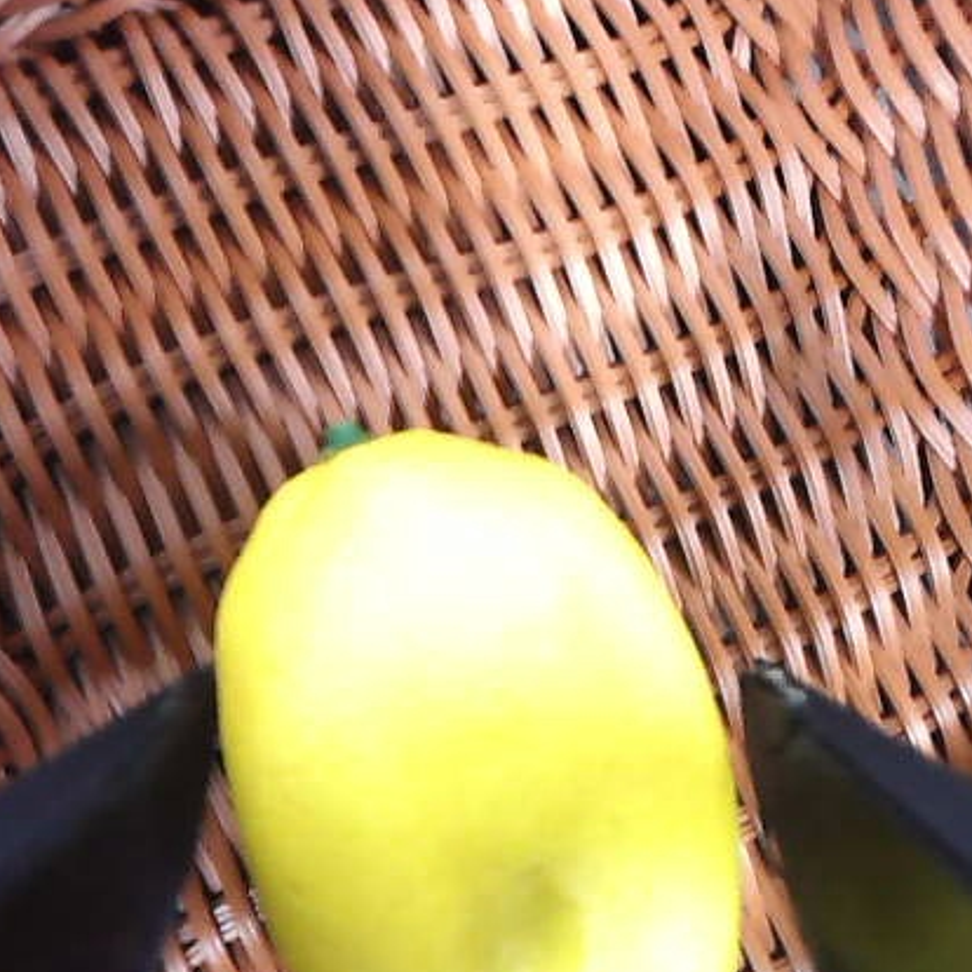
### What depth does the camera see the lemon at [480, 740] at? I need it in centimetres. Number only.
10.3

